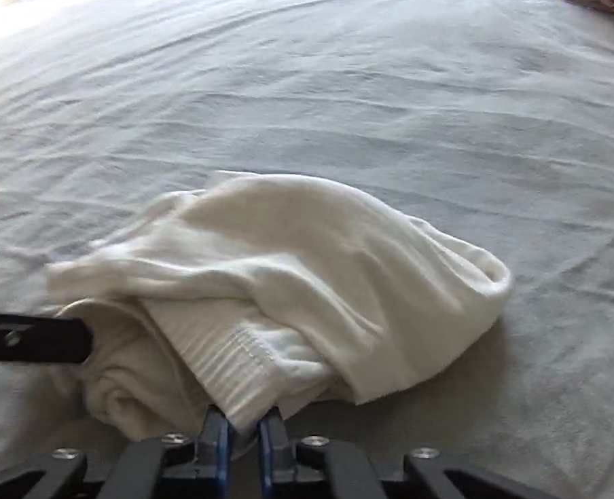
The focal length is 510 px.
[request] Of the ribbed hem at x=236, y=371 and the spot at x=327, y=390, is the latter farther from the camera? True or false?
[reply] True
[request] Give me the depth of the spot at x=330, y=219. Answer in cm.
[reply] 17.2cm
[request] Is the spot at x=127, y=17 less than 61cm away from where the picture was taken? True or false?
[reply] False
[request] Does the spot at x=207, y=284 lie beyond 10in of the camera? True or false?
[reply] False
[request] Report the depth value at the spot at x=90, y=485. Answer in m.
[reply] 0.075m
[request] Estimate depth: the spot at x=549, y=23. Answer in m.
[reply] 0.579m
